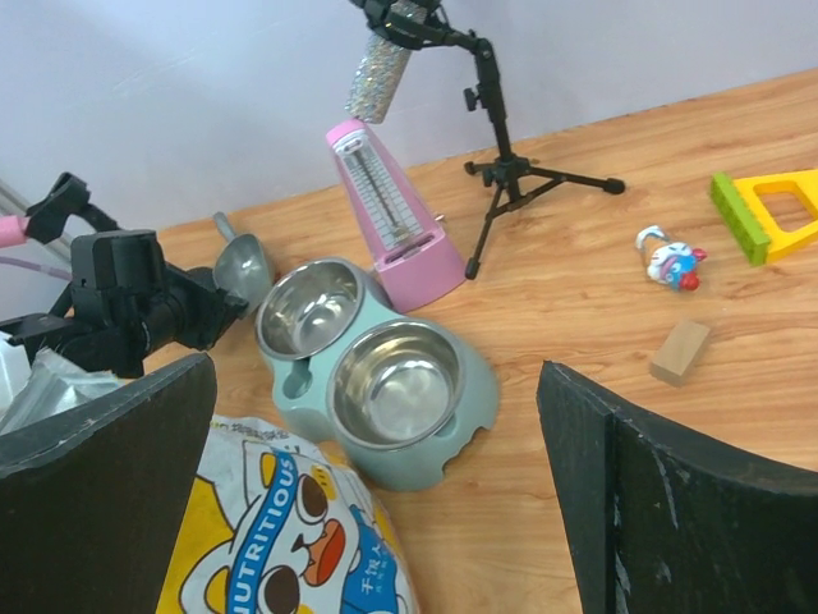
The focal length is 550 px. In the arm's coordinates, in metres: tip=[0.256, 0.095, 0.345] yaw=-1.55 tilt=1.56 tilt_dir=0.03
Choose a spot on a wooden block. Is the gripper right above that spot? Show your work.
Wooden block: at (678, 354)
Spot straight below the gripper: (563, 601)
Error right in the image ≈ 0.125 m
Error up in the image ≈ 0.166 m
Image right, in the arm's axes = (cos(yaw), sin(yaw)) = (cos(-1.55), sin(-1.55)) = (0.021, -1.000)
Image up, in the arm's axes = (-sin(yaw), cos(yaw)) = (1.000, 0.021)
Move = error right * image right + error up * image up = 0.125 * (0.021, -1.000) + 0.166 * (1.000, 0.021) = (0.169, -0.122) m
New position = tip + move = (0.256, 0.095) + (0.169, -0.122) = (0.425, -0.027) m
Distance to move = sqrt(0.169^2 + (-0.122)^2) = 0.208 m
Lined up (within 0.02 m)? 0.208 >= 0.02, so no
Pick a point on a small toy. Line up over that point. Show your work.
Small toy: at (670, 256)
Spot straight below the gripper: (563, 601)
Error right in the image ≈ 0.145 m
Error up in the image ≈ 0.256 m
Image right, in the arm's axes = (cos(yaw), sin(yaw)) = (cos(-1.55), sin(-1.55)) = (0.021, -1.000)
Image up, in the arm's axes = (-sin(yaw), cos(yaw)) = (1.000, 0.021)
Move = error right * image right + error up * image up = 0.145 * (0.021, -1.000) + 0.256 * (1.000, 0.021) = (0.259, -0.140) m
New position = tip + move = (0.256, 0.095) + (0.259, -0.140) = (0.515, -0.045) m
Distance to move = sqrt(0.259^2 + (-0.140)^2) = 0.294 m
Lined up to begin with (within 0.02 m)? 0.294 >= 0.02, so no
